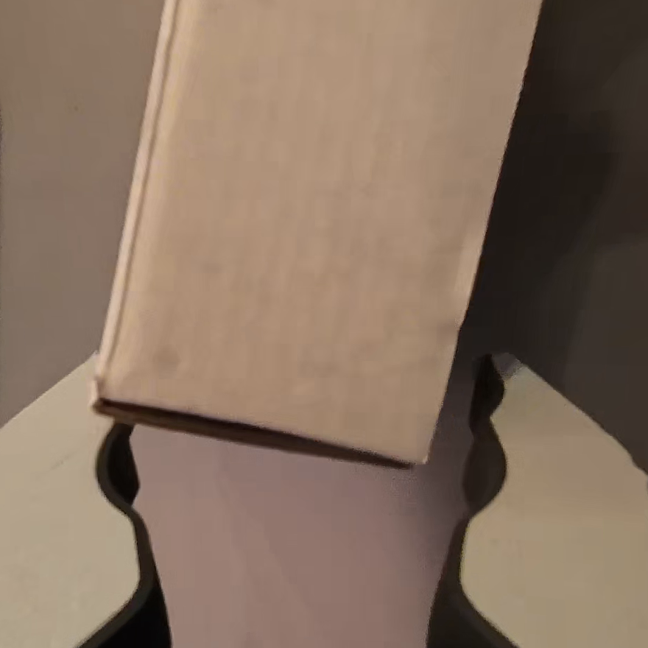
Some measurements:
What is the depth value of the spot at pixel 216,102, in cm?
8.5 cm

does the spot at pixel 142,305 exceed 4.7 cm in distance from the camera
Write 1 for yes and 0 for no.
1

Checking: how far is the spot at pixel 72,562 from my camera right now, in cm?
7.1 cm

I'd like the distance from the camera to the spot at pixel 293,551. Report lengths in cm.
19.3 cm

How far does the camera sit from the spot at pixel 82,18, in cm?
27.9 cm

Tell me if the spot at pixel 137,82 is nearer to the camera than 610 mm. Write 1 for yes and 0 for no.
1

